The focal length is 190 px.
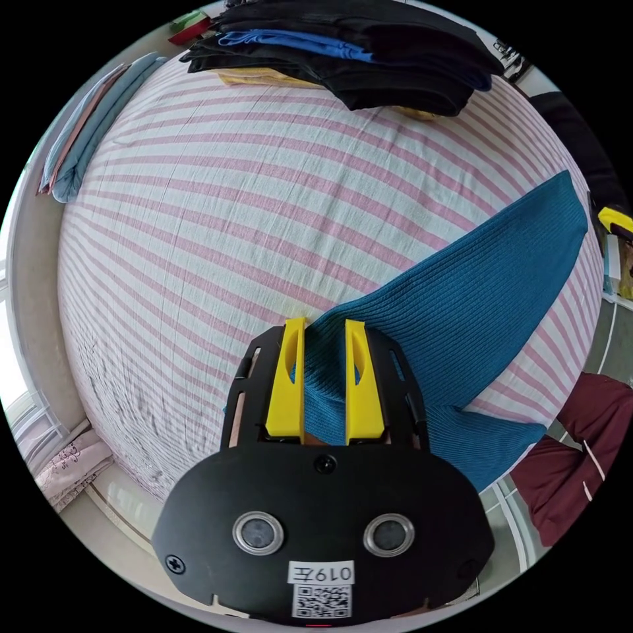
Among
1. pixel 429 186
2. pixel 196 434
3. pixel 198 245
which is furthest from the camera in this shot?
pixel 196 434

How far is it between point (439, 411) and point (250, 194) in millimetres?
378

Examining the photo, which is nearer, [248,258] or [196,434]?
[248,258]

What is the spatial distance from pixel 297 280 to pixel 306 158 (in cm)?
14.6

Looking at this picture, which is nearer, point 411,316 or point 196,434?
point 411,316

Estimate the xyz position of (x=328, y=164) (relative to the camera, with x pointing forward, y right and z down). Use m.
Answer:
(0.164, 0.009, -0.174)

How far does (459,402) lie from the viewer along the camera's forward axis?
20.8 cm

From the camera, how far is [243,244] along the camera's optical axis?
0.199 meters

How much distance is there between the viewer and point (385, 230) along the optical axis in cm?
18.0

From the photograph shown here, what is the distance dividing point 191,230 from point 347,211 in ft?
0.672

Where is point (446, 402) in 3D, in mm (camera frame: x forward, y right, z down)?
(212, 180, 116)

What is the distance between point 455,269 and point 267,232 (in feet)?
0.718

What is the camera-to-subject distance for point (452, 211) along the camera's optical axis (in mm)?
162

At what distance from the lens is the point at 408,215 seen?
172 mm

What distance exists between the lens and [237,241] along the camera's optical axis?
0.654 feet

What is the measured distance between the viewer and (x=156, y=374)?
27.7 centimetres

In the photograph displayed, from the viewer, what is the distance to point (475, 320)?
0.184 metres

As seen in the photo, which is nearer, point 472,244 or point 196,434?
point 472,244

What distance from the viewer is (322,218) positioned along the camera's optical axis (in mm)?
183

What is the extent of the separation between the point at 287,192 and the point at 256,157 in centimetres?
7.1

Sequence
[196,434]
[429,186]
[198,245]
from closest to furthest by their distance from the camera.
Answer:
[429,186] < [198,245] < [196,434]

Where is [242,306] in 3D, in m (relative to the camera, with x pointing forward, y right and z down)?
(0.220, -0.096, -0.018)

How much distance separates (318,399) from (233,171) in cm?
31.9
